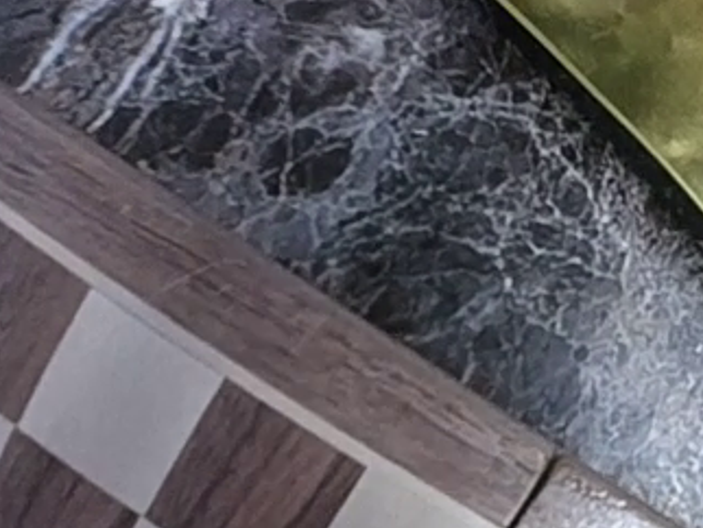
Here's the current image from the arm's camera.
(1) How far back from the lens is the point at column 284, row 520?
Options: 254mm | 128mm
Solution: 128mm
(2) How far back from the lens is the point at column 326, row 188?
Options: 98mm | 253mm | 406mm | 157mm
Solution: 157mm
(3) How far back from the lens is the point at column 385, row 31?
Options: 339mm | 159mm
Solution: 159mm
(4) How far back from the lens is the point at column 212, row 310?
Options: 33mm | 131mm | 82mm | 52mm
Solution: 131mm
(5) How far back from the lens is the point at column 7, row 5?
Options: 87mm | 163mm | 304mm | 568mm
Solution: 163mm
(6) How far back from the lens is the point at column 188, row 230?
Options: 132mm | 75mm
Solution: 132mm
